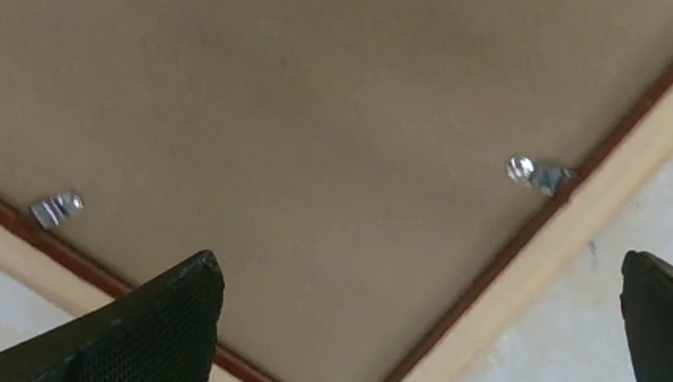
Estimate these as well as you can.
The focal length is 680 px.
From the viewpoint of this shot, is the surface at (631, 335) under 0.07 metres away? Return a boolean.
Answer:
false
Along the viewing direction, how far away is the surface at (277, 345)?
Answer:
0.237 metres
